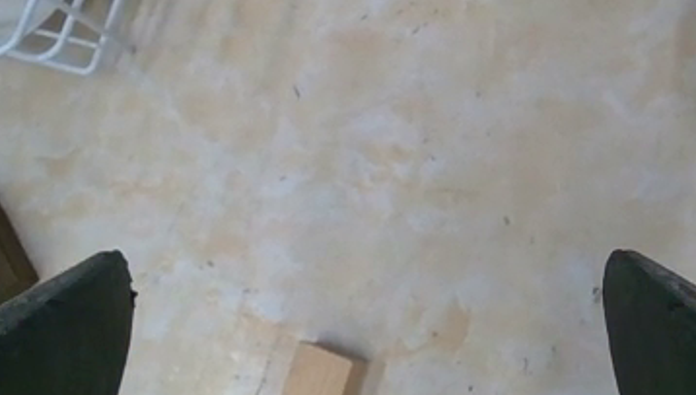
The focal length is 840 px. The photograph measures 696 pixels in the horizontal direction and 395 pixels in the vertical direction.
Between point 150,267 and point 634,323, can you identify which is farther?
point 150,267

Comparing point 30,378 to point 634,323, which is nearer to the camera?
point 30,378

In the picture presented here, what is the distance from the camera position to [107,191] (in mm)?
406

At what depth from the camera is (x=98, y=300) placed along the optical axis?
0.13 meters

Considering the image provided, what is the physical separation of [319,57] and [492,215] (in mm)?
109

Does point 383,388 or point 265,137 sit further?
point 265,137

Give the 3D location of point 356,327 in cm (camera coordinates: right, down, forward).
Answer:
(0.4, 5.2, 34.3)

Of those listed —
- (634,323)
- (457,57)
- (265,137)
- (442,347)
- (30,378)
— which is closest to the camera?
(30,378)

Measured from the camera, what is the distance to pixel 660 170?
1.014 feet

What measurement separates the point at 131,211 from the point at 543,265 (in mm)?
193

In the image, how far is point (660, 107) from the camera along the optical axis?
0.31m

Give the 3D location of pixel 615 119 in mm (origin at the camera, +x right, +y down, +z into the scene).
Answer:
(104, -30, 319)

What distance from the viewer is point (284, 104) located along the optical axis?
1.241 feet

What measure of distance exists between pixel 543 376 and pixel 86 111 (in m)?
0.25

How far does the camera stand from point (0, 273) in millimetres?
404

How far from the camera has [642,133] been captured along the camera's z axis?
0.31 metres

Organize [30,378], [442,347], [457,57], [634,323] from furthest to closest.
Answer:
[457,57] → [442,347] → [634,323] → [30,378]

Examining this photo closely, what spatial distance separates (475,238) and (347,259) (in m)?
0.06

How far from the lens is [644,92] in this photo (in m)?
0.32

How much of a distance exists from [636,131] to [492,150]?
0.185 ft

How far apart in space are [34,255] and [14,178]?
4.4 centimetres

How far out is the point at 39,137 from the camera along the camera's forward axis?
429 mm

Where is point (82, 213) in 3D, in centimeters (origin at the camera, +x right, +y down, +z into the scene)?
(-12.6, 0.7, 40.9)
